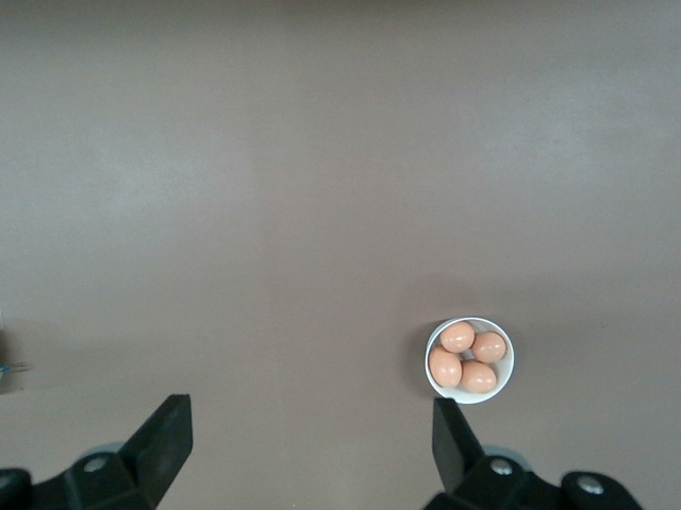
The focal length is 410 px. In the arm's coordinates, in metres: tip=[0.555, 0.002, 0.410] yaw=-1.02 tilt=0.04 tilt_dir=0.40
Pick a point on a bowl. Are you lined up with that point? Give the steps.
Bowl: at (481, 324)
Going straight down, the gripper lands at: (331, 276)
Offset right in the picture ≈ 0.205 m
Offset up in the picture ≈ -0.067 m
Picture right, in the arm's axes = (cos(yaw), sin(yaw)) = (cos(-1.02), sin(-1.02)) = (0.523, -0.852)
Picture up, in the arm's axes = (-sin(yaw), cos(yaw)) = (0.852, 0.523)
Move = offset right × picture right + offset up × picture up = 0.205 × (0.523, -0.852) + (-0.067) × (0.852, 0.523) = (0.050, -0.210) m
Goal = tip + move = (0.555, 0.002) + (0.050, -0.210) = (0.605, -0.208) m
Distance to move = √(0.050² + (-0.210)²) = 0.216 m
Lined up (within 0.02 m)? 0.216 ≥ 0.02, so no
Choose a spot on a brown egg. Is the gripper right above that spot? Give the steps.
Brown egg: at (458, 337)
Going straight down, the gripper lands at: (331, 276)
Offset right in the picture ≈ 0.165 m
Offset up in the picture ≈ -0.077 m
Picture right, in the arm's axes = (cos(yaw), sin(yaw)) = (cos(-1.02), sin(-1.02)) = (0.523, -0.852)
Picture up, in the arm's axes = (-sin(yaw), cos(yaw)) = (0.852, 0.523)
Move = offset right × picture right + offset up × picture up = 0.165 × (0.523, -0.852) + (-0.077) × (0.852, 0.523) = (0.021, -0.181) m
Goal = tip + move = (0.555, 0.002) + (0.021, -0.181) = (0.576, -0.179) m
Distance to move = √(0.021² + (-0.181)²) = 0.182 m
Lined up (within 0.02 m)? 0.182 ≥ 0.02, so no
